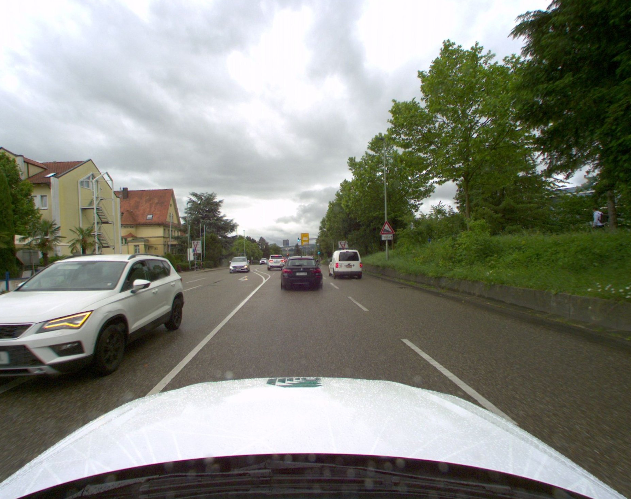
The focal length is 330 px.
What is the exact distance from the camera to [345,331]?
6.53 m

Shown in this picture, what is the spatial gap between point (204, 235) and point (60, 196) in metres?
28.4

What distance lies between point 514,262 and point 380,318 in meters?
5.20

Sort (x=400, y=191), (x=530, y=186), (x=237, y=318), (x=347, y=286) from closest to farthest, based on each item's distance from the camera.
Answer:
(x=237, y=318)
(x=347, y=286)
(x=400, y=191)
(x=530, y=186)

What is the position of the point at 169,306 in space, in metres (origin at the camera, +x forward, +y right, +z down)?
(6.34, -2.91, 1.12)

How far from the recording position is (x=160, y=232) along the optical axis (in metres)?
64.0

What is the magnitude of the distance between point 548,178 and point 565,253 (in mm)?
2890

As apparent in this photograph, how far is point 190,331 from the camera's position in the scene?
6.52 m

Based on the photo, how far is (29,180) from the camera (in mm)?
33969

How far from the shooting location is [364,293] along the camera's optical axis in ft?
42.3

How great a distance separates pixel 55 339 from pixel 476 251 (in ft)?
40.2

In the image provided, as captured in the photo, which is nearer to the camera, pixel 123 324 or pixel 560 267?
pixel 123 324

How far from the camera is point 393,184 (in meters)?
26.1

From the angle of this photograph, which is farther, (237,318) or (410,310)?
(410,310)

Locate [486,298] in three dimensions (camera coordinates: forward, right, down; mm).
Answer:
(10266, 4996, 1450)

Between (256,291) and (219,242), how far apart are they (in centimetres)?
5166

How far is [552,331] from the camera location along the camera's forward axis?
6.70 meters

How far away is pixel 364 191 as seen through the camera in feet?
88.5

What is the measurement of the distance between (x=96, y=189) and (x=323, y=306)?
146 feet

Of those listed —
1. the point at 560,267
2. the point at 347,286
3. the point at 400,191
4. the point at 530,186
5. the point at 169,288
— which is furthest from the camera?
the point at 530,186

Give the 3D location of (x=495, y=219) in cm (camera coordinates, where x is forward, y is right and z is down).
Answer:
(3060, 1564, -256)

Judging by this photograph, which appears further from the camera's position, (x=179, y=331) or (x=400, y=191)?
(x=400, y=191)

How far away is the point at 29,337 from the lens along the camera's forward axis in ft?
11.6
